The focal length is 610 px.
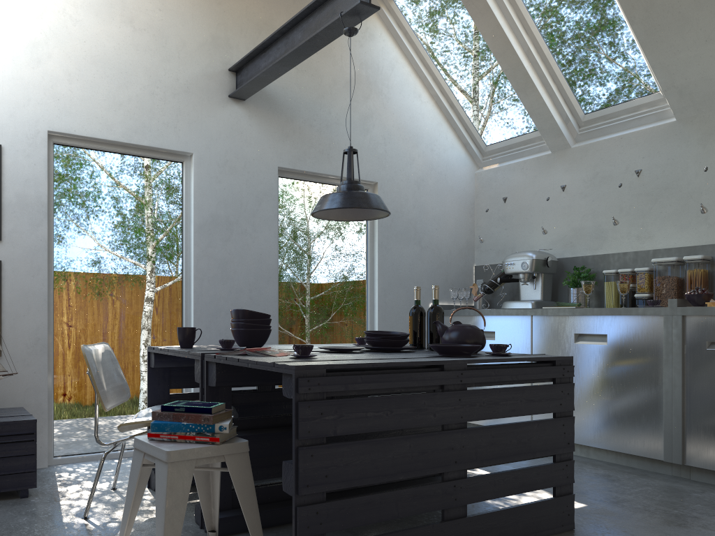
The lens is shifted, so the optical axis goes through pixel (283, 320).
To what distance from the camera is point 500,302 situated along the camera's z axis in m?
5.51

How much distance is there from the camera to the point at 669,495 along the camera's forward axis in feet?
11.1

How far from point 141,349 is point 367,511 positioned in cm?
246

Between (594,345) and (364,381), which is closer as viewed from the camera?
(364,381)

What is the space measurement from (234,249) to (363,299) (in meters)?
1.30

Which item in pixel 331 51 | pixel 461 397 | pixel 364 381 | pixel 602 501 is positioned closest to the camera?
pixel 364 381

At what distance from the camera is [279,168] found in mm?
4751

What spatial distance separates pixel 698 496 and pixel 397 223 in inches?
116

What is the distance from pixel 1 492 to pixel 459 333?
2.55 m

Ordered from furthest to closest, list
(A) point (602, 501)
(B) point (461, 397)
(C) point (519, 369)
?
(A) point (602, 501) > (C) point (519, 369) > (B) point (461, 397)

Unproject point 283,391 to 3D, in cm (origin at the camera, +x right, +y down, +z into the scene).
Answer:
(0, 25, 213)

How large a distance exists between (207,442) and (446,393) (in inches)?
37.2

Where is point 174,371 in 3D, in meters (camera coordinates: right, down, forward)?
(-0.62, 0.29, 3.49)

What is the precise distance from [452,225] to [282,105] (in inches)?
77.9

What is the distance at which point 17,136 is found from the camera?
12.3 ft

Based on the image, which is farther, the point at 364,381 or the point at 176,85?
the point at 176,85

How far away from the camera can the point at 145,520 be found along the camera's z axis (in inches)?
112

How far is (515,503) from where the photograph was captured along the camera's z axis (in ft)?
10.5

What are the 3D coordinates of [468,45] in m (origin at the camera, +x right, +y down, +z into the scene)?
(1.55, -2.25, 5.00)

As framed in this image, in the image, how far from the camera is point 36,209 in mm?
3817

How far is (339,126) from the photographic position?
499 centimetres

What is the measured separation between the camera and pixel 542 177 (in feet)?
16.9

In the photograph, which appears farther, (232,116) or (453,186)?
(453,186)
